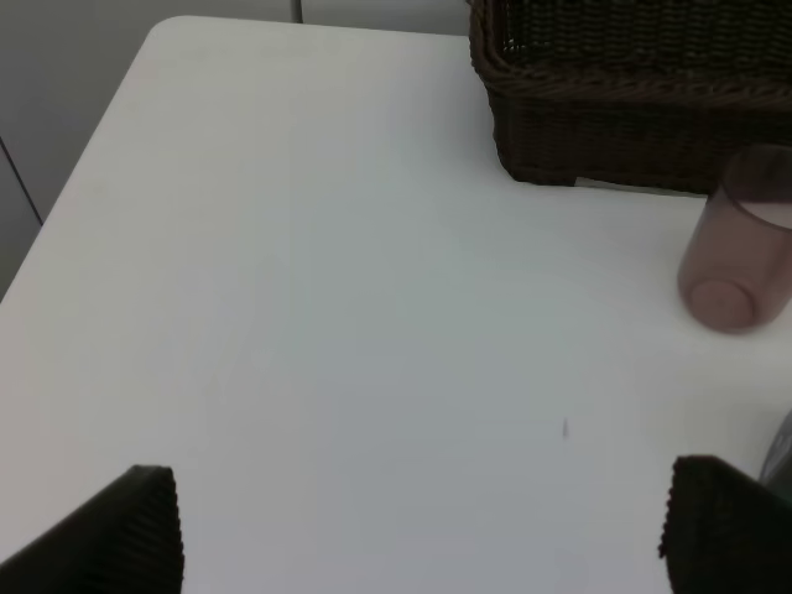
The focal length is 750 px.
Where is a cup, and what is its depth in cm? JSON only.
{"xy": [739, 265], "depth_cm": 41.3}
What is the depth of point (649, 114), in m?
0.467
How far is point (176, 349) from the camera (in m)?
0.441
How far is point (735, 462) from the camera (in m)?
0.407
